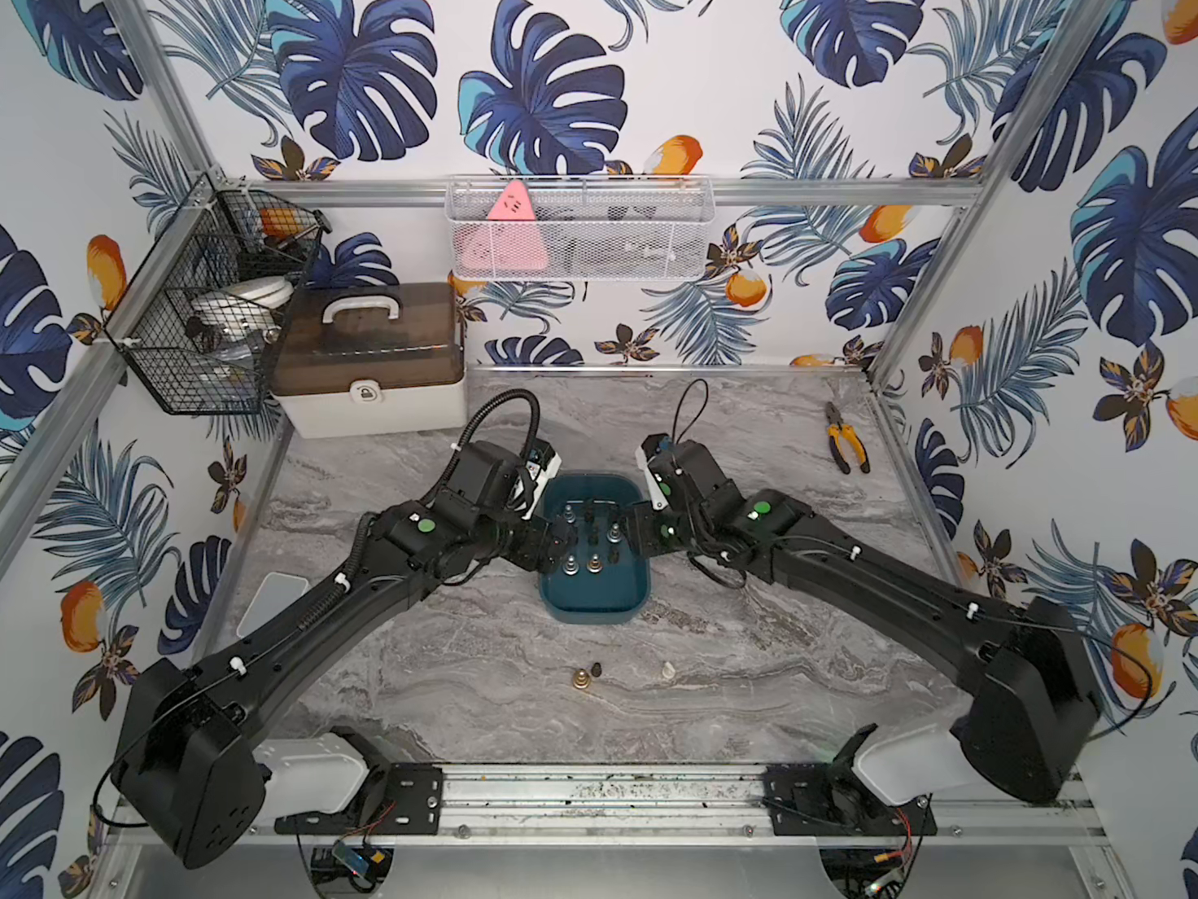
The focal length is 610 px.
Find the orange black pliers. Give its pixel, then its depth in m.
(839, 432), 1.134 m
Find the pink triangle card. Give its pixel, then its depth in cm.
(508, 239), 88.9 cm
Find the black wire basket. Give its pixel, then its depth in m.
(198, 322), 0.853 m
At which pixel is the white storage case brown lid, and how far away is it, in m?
(364, 358), 1.041 m
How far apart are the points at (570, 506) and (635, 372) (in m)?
0.41
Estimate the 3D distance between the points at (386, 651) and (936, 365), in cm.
105.2
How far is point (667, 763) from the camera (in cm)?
79.6
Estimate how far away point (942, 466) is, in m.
1.08
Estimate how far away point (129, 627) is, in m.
0.79
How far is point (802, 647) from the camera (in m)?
0.89
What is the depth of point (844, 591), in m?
0.52
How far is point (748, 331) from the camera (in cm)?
120.6
